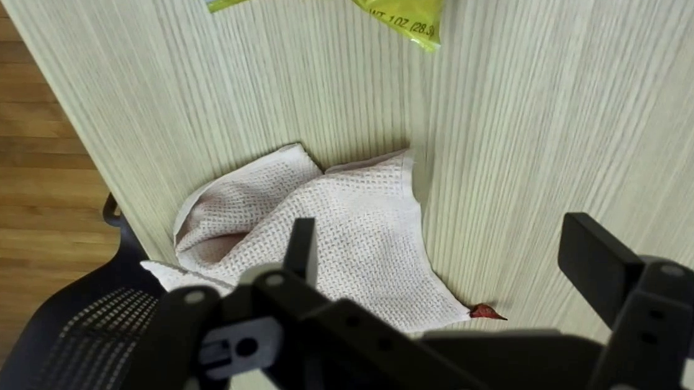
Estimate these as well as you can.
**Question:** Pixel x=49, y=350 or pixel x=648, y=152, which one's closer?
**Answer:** Pixel x=648, y=152.

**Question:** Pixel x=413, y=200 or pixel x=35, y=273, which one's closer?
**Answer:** Pixel x=413, y=200.

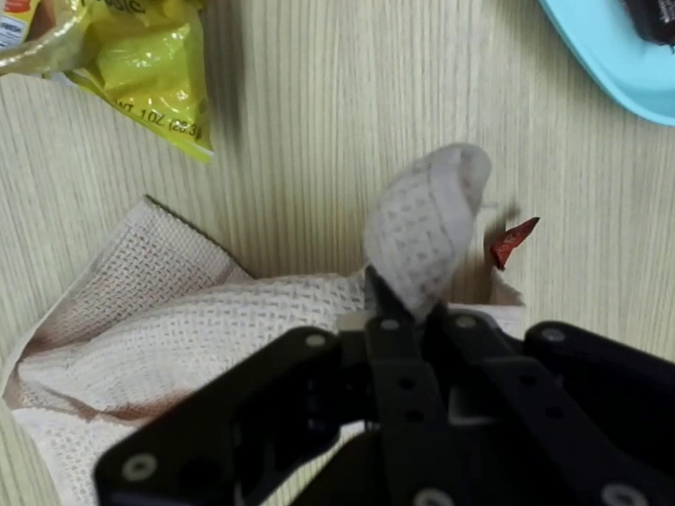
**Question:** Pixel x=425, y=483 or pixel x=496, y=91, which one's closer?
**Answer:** Pixel x=425, y=483.

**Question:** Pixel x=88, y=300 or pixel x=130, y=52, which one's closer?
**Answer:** Pixel x=130, y=52.

